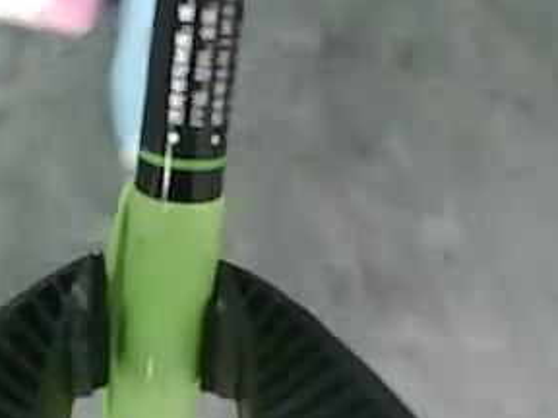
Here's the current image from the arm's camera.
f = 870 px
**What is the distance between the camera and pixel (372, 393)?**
106 millimeters

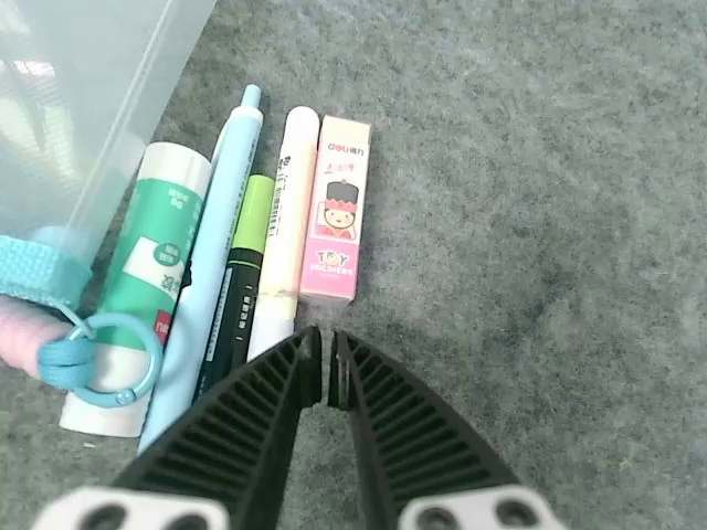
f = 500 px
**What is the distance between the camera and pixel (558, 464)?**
155 millimeters

